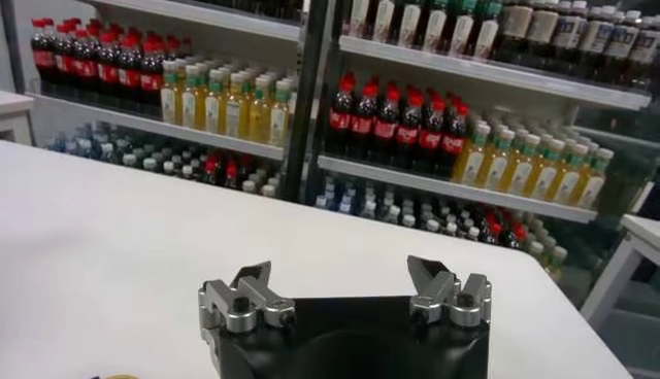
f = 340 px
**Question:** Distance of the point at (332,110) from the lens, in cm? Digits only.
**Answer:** 101.9

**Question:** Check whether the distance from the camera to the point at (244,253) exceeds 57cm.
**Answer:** nope

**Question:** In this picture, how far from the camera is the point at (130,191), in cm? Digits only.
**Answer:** 52.8

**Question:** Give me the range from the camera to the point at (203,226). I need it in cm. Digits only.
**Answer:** 47.8

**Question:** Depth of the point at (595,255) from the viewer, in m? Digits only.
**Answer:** 1.020

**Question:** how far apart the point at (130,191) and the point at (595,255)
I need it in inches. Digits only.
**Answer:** 48.2

